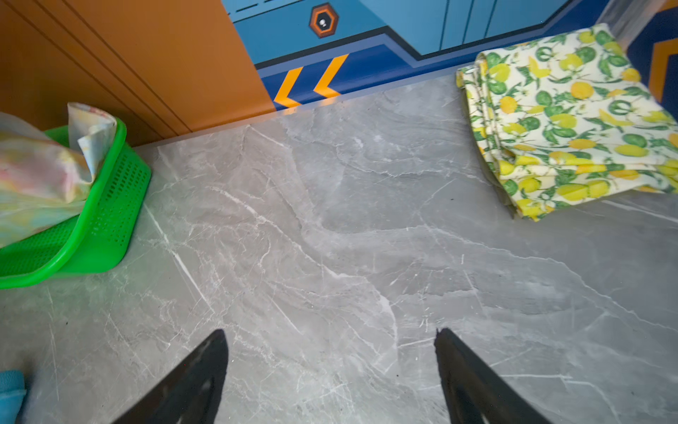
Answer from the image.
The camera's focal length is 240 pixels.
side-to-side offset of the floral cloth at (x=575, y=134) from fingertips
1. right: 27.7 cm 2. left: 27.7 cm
1
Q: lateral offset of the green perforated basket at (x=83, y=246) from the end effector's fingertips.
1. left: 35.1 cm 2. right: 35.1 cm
1
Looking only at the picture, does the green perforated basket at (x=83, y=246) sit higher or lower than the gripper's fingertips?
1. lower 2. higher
2
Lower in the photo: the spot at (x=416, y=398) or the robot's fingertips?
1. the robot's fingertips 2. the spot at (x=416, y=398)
2
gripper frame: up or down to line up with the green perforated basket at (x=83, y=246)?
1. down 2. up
1
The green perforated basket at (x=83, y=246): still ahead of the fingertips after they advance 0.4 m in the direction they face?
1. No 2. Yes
1
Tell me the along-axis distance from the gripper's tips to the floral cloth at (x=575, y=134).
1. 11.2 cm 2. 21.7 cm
2
